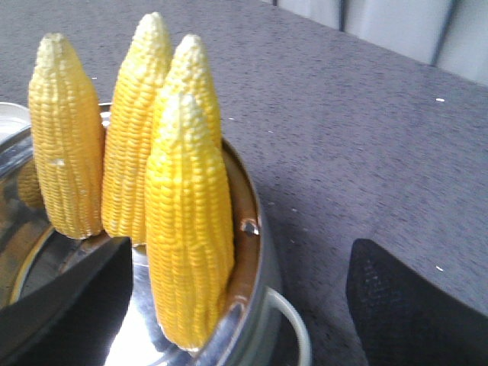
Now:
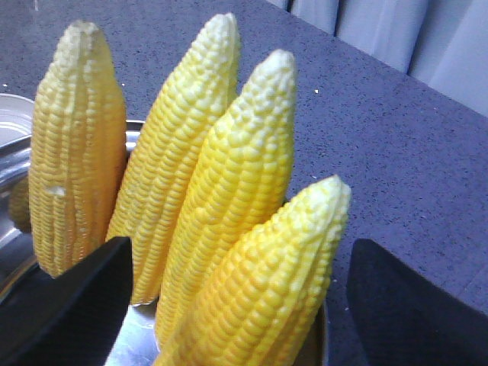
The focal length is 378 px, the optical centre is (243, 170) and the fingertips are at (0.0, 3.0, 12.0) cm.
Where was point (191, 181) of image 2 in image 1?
[152, 138]
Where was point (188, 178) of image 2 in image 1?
[150, 136]
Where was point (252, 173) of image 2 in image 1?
[188, 122]
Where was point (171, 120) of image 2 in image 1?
[129, 95]
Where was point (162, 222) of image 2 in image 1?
[140, 174]
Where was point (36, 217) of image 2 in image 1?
[46, 187]
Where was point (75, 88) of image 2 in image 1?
[56, 82]
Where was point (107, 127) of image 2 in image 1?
[85, 108]
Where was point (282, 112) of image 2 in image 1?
[200, 77]
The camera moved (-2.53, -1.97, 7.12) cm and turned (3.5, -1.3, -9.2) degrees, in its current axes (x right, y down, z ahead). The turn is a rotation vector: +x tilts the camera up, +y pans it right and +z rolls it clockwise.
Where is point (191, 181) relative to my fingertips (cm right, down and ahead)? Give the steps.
Same point in image 1: (152, 138)
Lens distortion: small
Without the rotation = (152, 138) rotated by (-3.5, 1.3, 9.2) degrees = (166, 148)
Parallax in y = 148 - 181 = -33 px
Pixels from centre = 148 - 170 = -22 px
Depth = (focal length · move down - pixels from centre · move ahead) / parallax = (378 · (-1.97) - (-22) · 7.12) / (-33) = (-744.66 - (-156.64)) / (-33) = -588.02 / (-33) = 17.8 cm
Right of the camera = (x - centre x) · depth / focal length = (191 - 243) · 17.8 / 378 = -2.4 cm
Down from the camera = (y - centre y) · depth / focal length = (181 - 170) · 17.8 / 378 = 0.5 cm
Offset = (right, down, depth) - fingertips = (-2.4, 0.5, 17.8) - (0.0, 3.0, 12.0) = (-2.4, -2.5, 5.8) cm
Between the fingers? no
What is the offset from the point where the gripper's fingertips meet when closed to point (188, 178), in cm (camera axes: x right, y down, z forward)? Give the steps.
Same point in image 1: (150, 136)
Lens distortion: small
Without the rotation = (150, 136) rotated by (-3.5, 1.3, 9.2) degrees = (164, 146)
Parallax in y = 146 - 178 = -32 px
Pixels from centre = 146 - 170 = -24 px
Depth = (focal length · move down - pixels from centre · move ahead) / parallax = (378 · (-1.97) - (-24) · 7.12) / (-32) = (-744.66 - (-170.88)) / (-32) = -573.78 / (-32) = 17.9 cm
Right of the camera = (x - centre x) · depth / focal length = (188 - 243) · 17.9 / 378 = -2.6 cm
Down from the camera = (y - centre y) · depth / focal length = (178 - 170) · 17.9 / 378 = 0.4 cm
Offset = (right, down, depth) - fingertips = (-2.6, 0.4, 17.9) - (0.0, 3.0, 12.0) = (-2.6, -2.6, 5.9) cm
Between the fingers? no
